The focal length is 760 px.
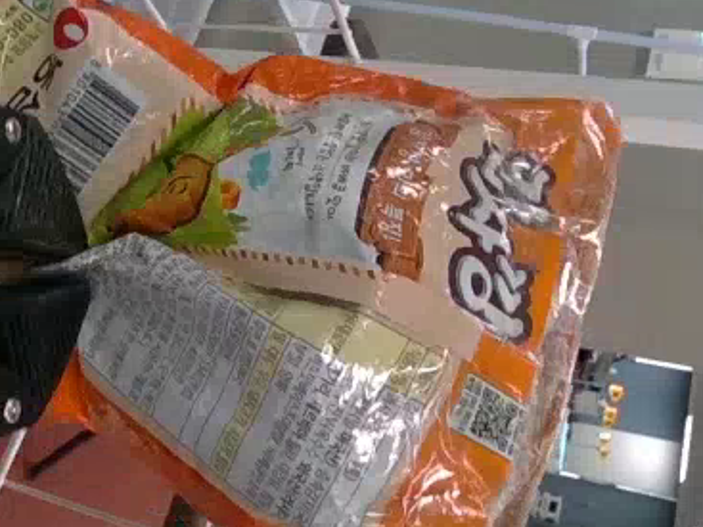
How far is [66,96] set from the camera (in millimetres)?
179

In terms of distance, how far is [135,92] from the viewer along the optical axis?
0.599ft

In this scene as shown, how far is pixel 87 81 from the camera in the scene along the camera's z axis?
0.591 feet

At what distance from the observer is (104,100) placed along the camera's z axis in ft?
0.593

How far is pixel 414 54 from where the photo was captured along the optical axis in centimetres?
166.3

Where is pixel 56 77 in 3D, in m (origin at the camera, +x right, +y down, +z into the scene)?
(-0.071, -0.045, 0.179)

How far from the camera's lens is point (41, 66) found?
179 mm

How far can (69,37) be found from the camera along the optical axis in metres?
0.180

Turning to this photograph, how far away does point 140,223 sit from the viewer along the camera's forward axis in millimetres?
176
